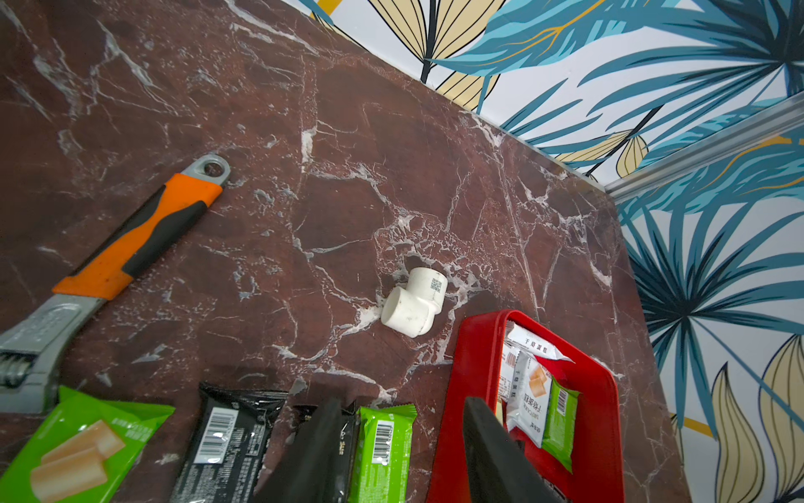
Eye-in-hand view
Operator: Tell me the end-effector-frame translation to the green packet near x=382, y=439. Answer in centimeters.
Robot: 1.4 centimetres to the left, 13.1 centimetres down and 6.9 centimetres forward.
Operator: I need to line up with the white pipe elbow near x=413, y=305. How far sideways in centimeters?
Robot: 1.1 centimetres to the right.
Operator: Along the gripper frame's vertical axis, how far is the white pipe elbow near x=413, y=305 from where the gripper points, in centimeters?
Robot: 6.0 centimetres down.
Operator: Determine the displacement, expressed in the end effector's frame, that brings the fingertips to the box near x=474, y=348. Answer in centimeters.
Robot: 7.0 centimetres to the right, 11.1 centimetres down and 13.7 centimetres forward.
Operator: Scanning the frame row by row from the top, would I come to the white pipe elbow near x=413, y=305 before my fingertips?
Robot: Yes.
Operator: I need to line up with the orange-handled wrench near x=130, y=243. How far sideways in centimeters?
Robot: 16.8 centimetres to the left.
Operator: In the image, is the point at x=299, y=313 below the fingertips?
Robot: No.
